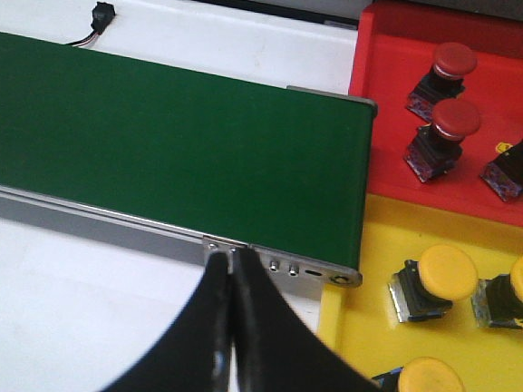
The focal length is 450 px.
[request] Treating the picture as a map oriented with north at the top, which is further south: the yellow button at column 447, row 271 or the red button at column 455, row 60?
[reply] the yellow button
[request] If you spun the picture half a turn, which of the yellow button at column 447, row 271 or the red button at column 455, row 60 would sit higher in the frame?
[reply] the yellow button
